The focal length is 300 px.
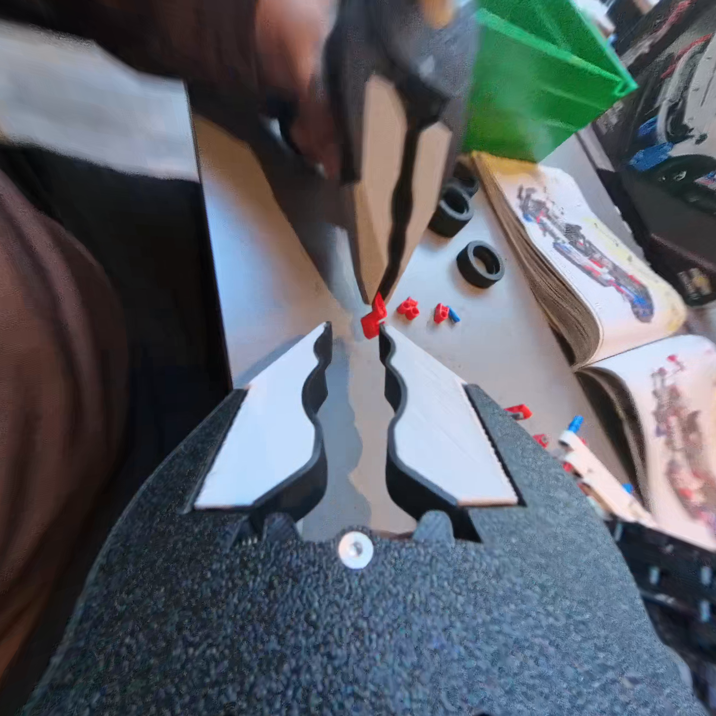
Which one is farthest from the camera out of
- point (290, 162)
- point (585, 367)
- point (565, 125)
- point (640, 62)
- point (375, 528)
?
point (640, 62)

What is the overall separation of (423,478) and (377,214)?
13.2 cm

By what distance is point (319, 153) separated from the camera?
7.54 inches

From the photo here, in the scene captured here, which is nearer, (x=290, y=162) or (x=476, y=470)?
(x=476, y=470)

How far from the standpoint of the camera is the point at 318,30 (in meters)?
0.144

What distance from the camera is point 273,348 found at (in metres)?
0.178

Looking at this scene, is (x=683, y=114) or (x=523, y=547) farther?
(x=683, y=114)

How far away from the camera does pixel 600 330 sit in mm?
258

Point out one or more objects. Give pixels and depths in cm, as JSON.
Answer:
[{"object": "open instruction book", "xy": [581, 263], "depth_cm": 30.6}, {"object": "green box", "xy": [534, 89], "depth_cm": 27.8}]

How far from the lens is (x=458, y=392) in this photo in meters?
0.094

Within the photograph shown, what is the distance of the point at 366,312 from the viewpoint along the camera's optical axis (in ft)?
0.699

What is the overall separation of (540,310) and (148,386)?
1.160ft

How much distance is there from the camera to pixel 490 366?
0.243m

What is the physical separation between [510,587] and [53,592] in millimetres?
241

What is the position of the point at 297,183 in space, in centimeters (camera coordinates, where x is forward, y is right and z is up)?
(22.8, -4.6, 13.3)

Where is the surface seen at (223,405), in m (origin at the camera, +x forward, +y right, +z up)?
(0.088, -0.039, -0.014)

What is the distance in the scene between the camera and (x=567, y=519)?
60 mm
